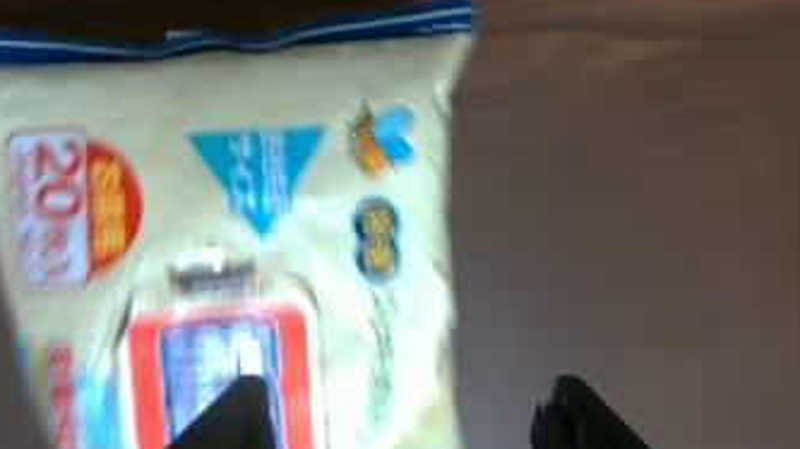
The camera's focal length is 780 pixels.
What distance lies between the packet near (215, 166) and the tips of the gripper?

Something like 0.097 m.

